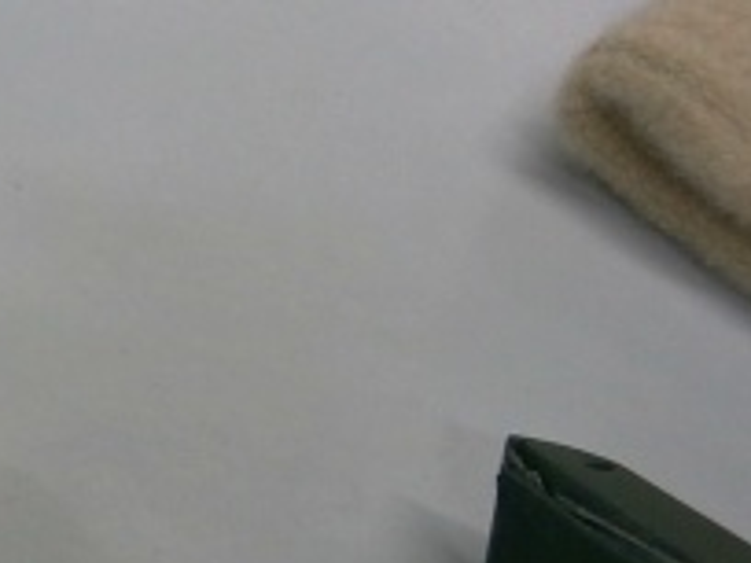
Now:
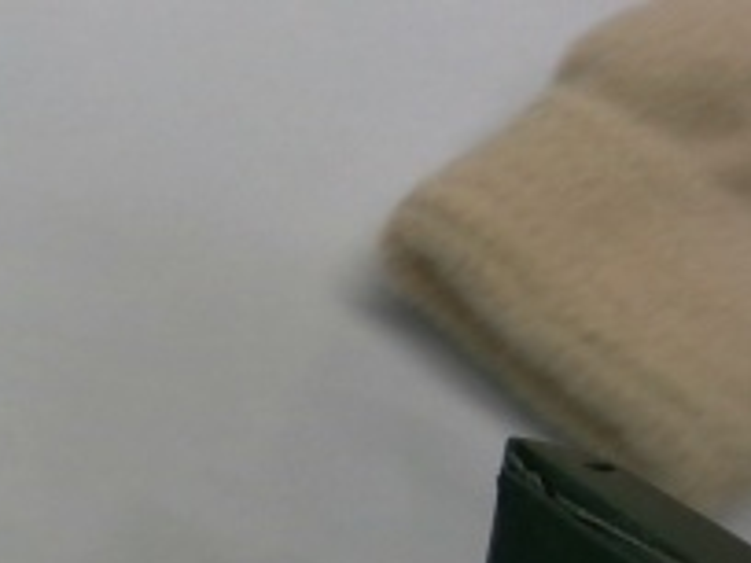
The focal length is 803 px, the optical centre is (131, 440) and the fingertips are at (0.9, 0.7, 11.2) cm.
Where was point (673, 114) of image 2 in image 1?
out of view
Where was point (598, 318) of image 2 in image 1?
out of view
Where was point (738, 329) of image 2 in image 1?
out of view
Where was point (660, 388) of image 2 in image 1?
out of view
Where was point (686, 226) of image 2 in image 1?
out of view
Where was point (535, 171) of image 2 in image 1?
[745, 12]
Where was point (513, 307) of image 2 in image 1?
[726, 153]
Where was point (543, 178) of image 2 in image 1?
out of view
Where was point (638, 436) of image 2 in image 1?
out of view
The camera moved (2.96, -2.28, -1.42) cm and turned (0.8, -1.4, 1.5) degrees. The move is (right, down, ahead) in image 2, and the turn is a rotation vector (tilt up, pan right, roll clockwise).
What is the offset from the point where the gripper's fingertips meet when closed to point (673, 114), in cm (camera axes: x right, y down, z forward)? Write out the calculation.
In image 1: out of view, so can't triangulate
Depth by eye ≈ 15.1 cm
Right of the camera = (x - centre x) × depth / focal length = (673 - 131) × 15.1 / 803 = 10.2 cm
Down from the camera = (y - centre y) × depth / focal length = (114 - 440) × 15.1 / 803 = -6.1 cm
Offset = (right, down, depth) - fingertips = (10.2, -6.1, 15.1) - (0.9, 0.7, 11.2) = (9.3, -6.8, 3.9) cm
Between the fingers? no
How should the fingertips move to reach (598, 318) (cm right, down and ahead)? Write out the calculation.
In image 1: out of view, so can't triangulate
Depth by eye ≈ 13.4 cm
Right of the camera = (x - centre x) × depth / focal length = (598 - 131) × 13.4 / 803 = 7.8 cm
Down from the camera = (y - centre y) × depth / focal length = (318 - 440) × 13.4 / 803 = -2.0 cm
Offset = (right, down, depth) - fingertips = (7.8, -2.0, 13.4) - (0.9, 0.7, 11.2) = (6.9, -2.7, 2.2) cm
Between the fingers? no
